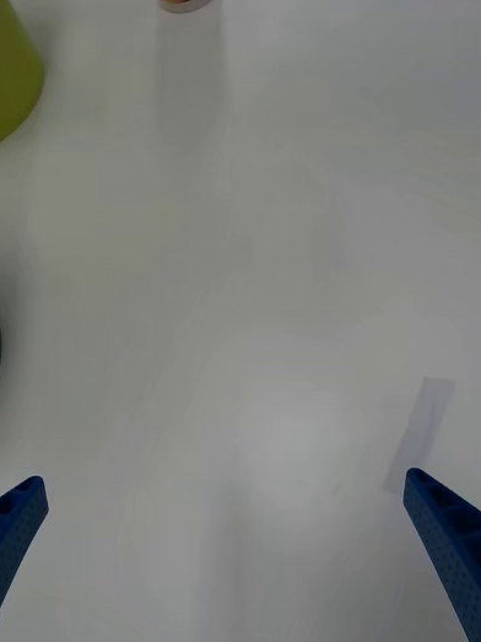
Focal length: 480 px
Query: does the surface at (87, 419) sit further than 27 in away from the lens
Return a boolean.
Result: false
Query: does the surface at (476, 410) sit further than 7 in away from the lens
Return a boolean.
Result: true
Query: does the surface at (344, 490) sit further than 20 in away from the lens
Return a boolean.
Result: false
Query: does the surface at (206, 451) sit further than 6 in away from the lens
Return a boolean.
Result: true
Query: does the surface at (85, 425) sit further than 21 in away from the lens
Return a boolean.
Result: false
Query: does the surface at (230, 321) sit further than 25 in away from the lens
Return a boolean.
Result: false
